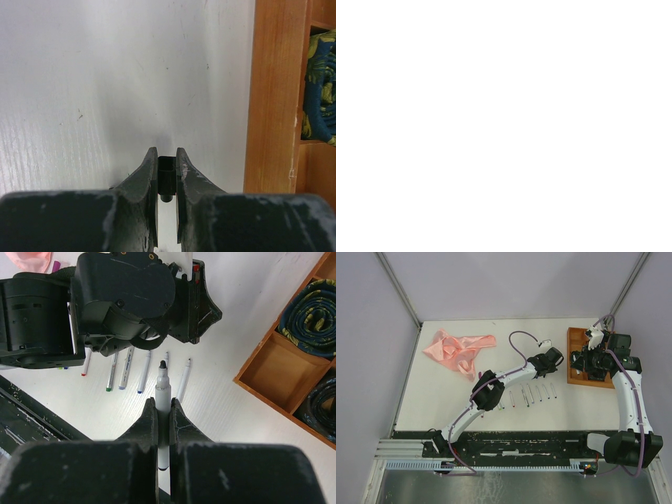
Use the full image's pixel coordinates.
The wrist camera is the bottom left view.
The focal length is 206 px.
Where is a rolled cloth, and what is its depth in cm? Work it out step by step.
Pixel: (310, 310)
Edge pixels: (306, 286), (306, 352)
Size in pixels = 352 - 286 = 66 px
Actual size: about 8.8 cm
Depth = focal length * actual size / size in pixels = 206 * 8.8 / 66 = 27.5 cm
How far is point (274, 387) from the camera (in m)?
0.322
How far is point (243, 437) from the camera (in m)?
0.339
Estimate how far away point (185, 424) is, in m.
0.096
